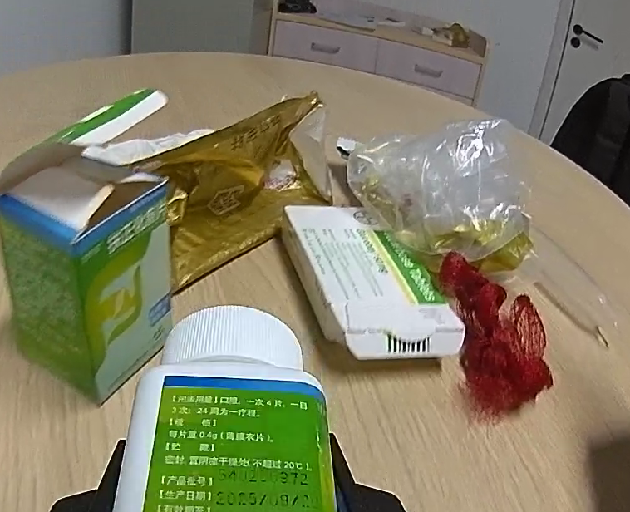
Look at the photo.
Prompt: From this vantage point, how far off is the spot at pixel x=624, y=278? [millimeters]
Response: 346

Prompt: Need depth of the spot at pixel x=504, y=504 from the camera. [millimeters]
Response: 162

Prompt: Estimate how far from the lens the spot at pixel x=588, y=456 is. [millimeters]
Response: 189

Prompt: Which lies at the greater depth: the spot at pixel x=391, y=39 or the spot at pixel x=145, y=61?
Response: spot at pixel x=391, y=39

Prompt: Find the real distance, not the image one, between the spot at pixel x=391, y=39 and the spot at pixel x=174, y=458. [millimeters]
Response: 1866

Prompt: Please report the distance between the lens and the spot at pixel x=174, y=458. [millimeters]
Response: 79

